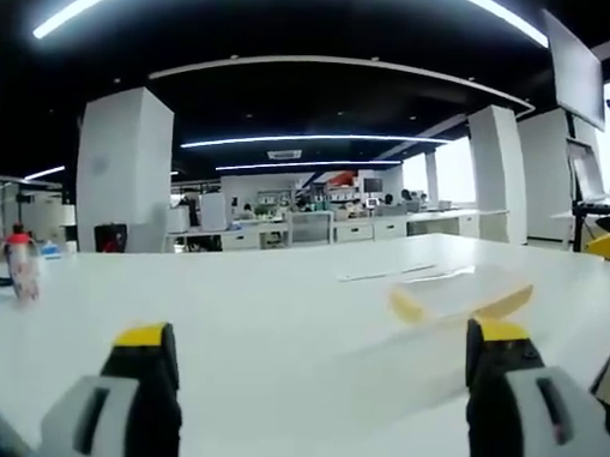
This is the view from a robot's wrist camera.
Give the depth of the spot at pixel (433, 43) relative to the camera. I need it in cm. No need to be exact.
Maybe 216 cm.
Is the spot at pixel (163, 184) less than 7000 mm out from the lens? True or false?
True.
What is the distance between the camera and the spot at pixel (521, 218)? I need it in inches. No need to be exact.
The depth is 131 in.
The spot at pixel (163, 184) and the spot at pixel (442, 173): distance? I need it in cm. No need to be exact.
Close to 649 cm.
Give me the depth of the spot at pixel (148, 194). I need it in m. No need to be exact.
2.62 m from the camera.
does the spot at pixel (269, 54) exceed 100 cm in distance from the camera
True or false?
True.
